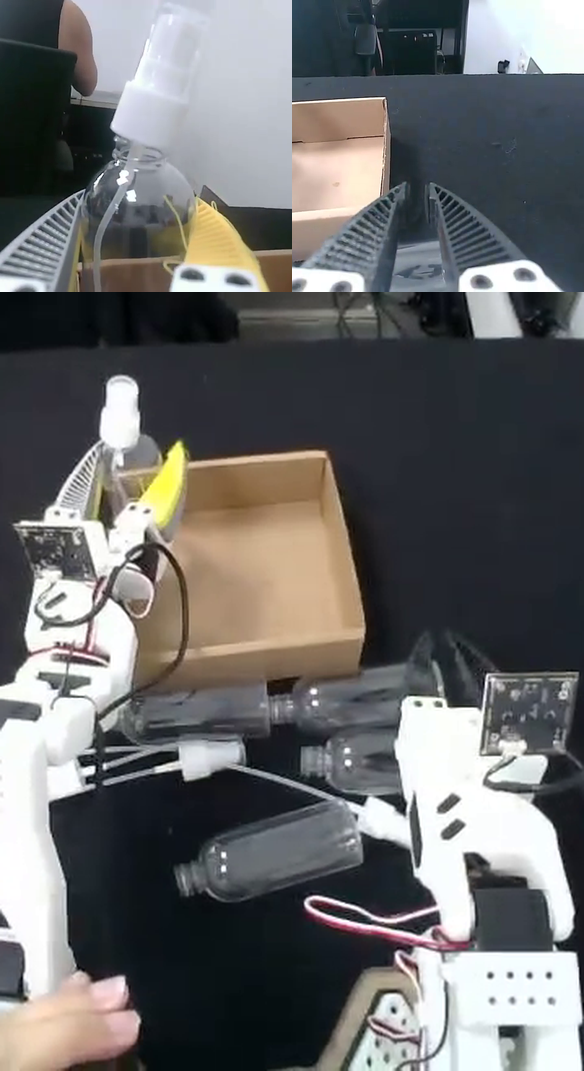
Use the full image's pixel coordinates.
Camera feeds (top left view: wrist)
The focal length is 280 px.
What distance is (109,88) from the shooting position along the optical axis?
5.125 ft

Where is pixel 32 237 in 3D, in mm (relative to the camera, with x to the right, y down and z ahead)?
(-37, 30, 89)

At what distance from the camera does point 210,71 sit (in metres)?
1.27

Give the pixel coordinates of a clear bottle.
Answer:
[137,201]

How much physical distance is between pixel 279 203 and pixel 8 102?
2.641ft

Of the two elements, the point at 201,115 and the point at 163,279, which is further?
the point at 201,115

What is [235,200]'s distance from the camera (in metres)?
1.10

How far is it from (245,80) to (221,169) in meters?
0.37

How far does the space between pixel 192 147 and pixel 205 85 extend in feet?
1.02

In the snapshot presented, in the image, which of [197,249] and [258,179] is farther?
[258,179]

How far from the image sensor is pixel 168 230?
10.1 centimetres

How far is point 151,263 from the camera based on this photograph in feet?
0.33

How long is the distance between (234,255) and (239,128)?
1.03 m

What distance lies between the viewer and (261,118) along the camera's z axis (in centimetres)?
95.4

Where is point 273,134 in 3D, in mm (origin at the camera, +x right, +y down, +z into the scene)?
(398, -37, 902)

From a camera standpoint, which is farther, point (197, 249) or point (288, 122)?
point (288, 122)

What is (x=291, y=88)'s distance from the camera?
0.84 meters

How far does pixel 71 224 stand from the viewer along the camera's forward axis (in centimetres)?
10.1
